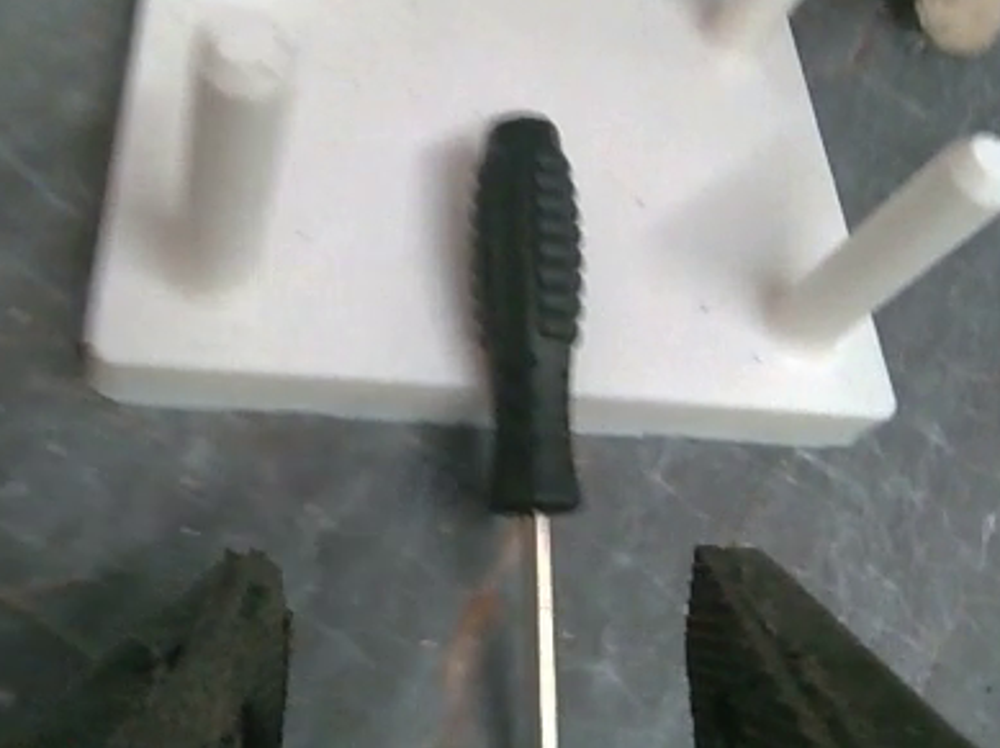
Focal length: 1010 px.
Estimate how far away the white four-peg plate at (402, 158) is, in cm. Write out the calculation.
Physical size ≈ 16.6 cm
Edges: (134, 34), (971, 235)
Size in the image = sqrt((971 - 134)^2 + (235 - 34)^2) = 861 px
Distance = focal length * physical size / size in the image = 1010 * 16.6 / 861 = 19.5 cm
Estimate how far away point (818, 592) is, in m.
0.203
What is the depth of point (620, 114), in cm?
23.4
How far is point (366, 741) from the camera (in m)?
0.064
